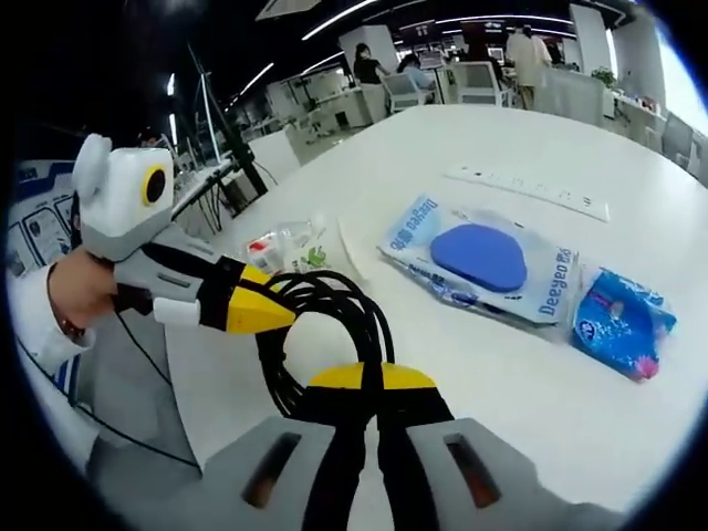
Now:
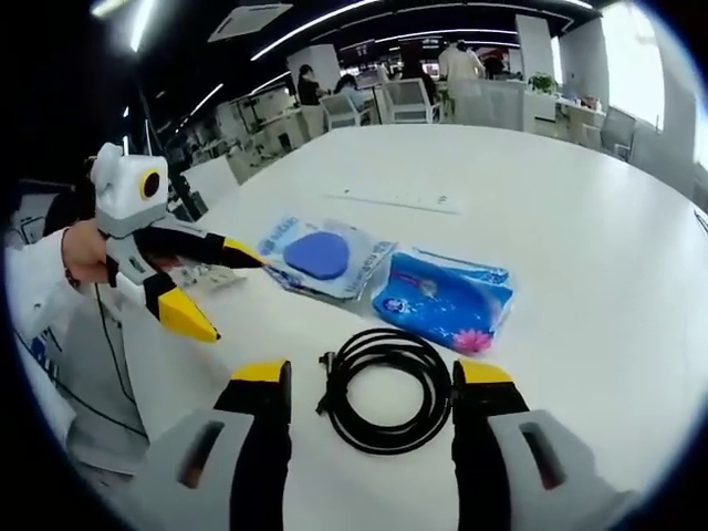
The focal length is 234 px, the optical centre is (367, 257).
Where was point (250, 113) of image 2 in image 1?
[302, 92]
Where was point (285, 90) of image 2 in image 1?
[339, 70]
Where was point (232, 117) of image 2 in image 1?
[284, 96]
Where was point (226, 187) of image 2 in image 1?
[285, 163]
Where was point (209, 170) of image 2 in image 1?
[270, 144]
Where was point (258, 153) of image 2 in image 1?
[314, 130]
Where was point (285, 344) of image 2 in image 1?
[462, 387]
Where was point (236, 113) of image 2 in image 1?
[287, 92]
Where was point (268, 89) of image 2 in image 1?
[320, 69]
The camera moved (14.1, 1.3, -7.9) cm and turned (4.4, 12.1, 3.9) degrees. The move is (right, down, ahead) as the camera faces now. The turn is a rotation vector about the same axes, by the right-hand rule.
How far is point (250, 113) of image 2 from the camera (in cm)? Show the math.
In image 1: (302, 92)
Lens distortion: too large to triangulate
Depth ≈ 420.3 cm
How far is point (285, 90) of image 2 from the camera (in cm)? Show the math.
In image 1: (339, 70)
Lens distortion: too large to triangulate
Depth ≈ 426.7 cm
